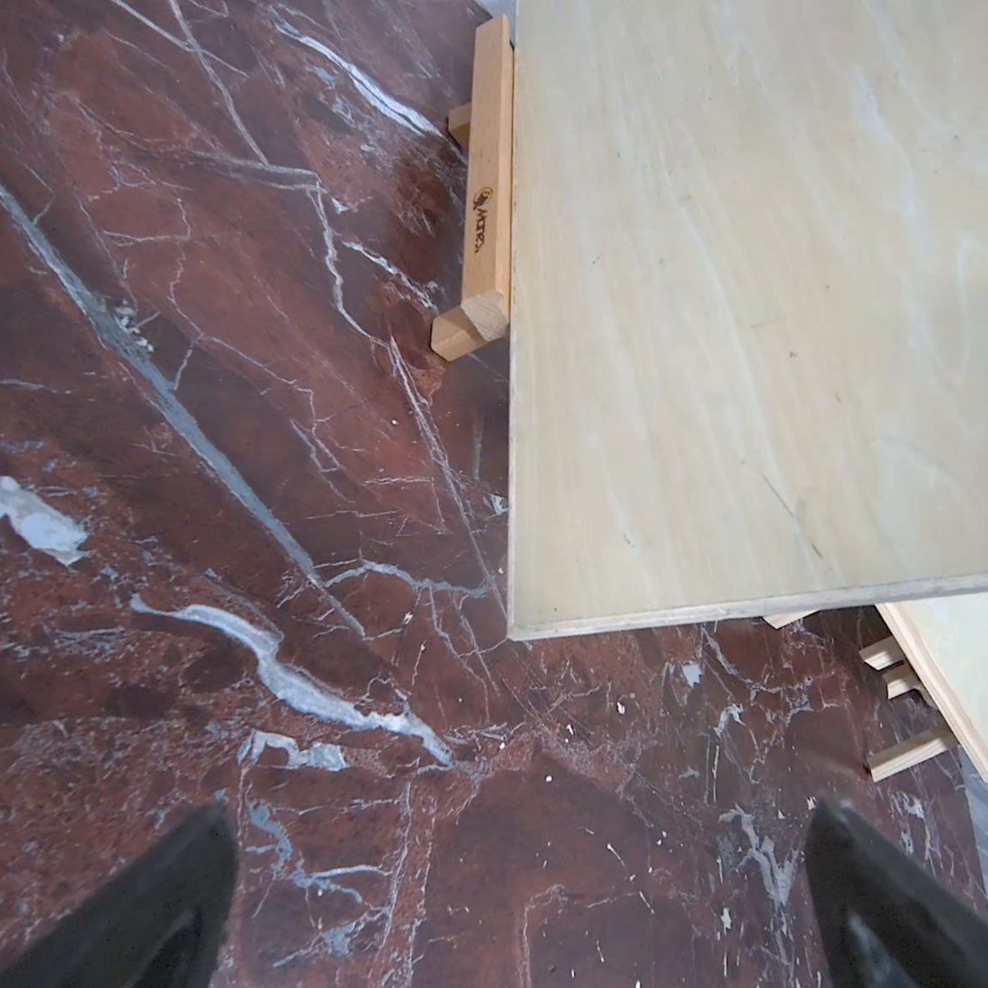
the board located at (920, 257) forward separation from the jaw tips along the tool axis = 13.8 centimeters
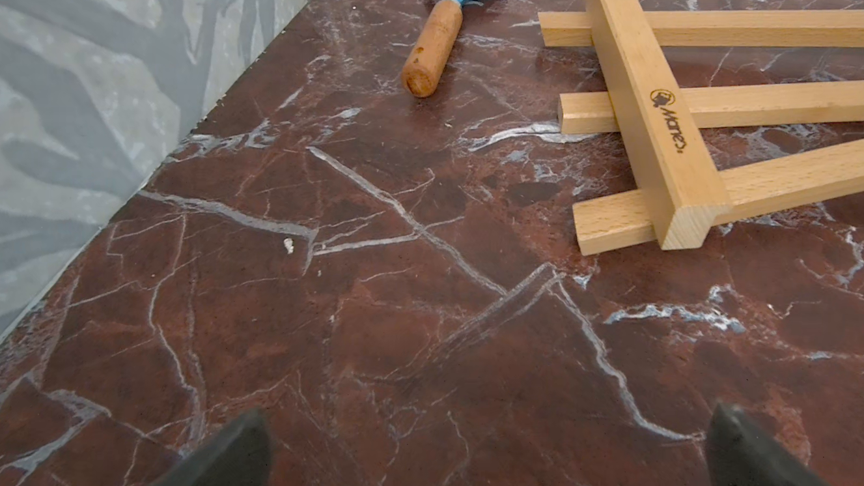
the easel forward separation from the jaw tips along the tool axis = 7.7 centimeters
